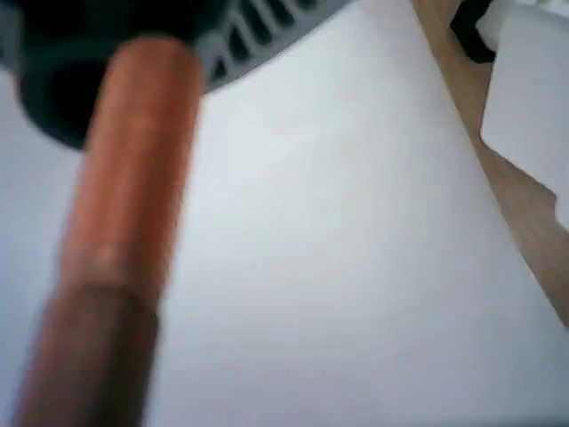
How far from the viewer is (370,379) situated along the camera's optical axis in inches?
8.19

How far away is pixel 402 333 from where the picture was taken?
215 millimetres

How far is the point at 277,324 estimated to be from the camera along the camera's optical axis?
0.745ft

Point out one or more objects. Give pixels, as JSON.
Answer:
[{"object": "black sleeve", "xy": [52, 84]}]

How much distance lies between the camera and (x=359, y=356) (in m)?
0.214

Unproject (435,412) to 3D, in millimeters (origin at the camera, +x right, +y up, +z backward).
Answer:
(76, -99, -197)

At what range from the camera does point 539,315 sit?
20.9cm

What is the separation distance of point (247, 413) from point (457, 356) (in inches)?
4.38

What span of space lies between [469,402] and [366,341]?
0.055m

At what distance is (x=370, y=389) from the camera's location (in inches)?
8.11

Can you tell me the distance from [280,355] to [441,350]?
84 millimetres

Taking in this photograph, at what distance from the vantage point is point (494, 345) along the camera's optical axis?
0.205 m

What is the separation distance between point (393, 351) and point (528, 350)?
2.59 inches

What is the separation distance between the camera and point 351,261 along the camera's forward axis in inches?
9.27

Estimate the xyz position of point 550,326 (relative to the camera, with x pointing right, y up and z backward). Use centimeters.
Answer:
(13.8, -6.0, -20.6)
